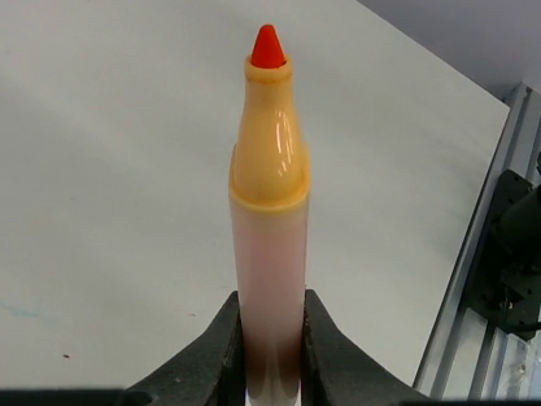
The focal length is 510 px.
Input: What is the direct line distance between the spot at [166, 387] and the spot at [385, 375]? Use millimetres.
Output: 37 mm
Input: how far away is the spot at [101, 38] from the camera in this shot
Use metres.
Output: 0.460 m
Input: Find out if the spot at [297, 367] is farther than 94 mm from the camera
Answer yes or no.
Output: yes
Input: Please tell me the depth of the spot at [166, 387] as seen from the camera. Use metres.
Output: 0.080 m
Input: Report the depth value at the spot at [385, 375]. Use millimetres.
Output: 85 mm
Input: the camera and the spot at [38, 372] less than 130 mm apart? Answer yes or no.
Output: no
